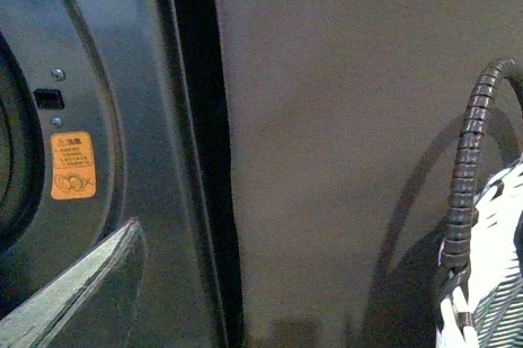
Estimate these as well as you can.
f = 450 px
[request] Assuming the dark ribbed handle stays put, should the orange sticker be carried down or up in the picture to reach it?
[reply] down
[request] Would the orange sticker be narrow enough to fit between fingers spread 7 cm apart? Write 1 for yes and 0 for no.
[reply] 1
[request] Which horizontal direction in the frame leads the orange sticker to the dark ribbed handle?
[reply] right
[request] Relative to the dark ribbed handle, is the orange sticker farther from or closer to the camera?
[reply] farther
